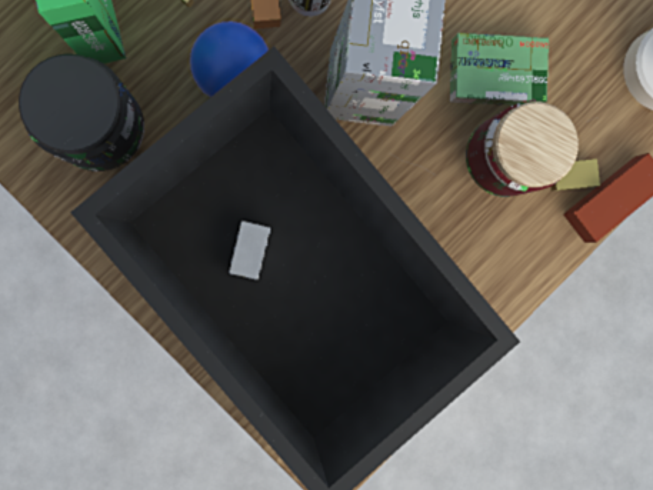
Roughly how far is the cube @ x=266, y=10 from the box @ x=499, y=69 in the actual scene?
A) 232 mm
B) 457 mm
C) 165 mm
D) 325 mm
A
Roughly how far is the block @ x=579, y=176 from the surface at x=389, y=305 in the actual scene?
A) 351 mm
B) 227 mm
B
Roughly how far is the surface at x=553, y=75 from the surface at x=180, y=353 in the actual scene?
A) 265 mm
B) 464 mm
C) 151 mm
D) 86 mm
B
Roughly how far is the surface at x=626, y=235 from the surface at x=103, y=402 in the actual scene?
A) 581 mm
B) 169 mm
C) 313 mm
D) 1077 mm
D
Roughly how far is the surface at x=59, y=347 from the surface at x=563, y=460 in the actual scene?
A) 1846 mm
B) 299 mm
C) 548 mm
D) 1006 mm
D
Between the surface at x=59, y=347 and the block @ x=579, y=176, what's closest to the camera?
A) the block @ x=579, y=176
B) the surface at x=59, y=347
A
